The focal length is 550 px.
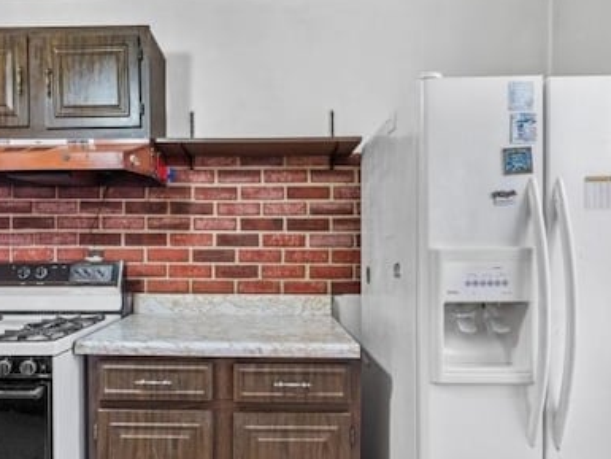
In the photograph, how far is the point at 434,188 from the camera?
4.95ft

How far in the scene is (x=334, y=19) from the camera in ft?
8.70

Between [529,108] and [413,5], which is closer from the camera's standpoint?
[529,108]

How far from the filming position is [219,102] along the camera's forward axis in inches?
102

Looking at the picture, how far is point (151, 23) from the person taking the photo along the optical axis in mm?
2595

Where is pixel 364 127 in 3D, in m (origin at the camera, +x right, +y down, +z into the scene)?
(0.27, -0.47, 2.63)

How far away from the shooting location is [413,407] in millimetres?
1556

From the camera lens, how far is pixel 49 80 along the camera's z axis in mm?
2139

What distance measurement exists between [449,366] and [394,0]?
1835 mm

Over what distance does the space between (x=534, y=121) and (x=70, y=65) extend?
5.50ft

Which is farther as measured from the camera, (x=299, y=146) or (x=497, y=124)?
(x=299, y=146)

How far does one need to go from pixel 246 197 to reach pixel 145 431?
1.19 metres

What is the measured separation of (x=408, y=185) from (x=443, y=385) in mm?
559

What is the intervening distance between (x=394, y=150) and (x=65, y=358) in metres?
1.23

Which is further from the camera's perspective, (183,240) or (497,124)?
(183,240)

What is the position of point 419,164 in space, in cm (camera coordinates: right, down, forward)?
(30, -17, 154)

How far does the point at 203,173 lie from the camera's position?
2.57 meters

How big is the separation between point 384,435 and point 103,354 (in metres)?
1.01

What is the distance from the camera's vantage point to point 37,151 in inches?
80.2

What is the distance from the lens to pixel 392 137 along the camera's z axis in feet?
5.97

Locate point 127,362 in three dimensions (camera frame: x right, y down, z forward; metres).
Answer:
(-0.59, 0.44, 1.77)
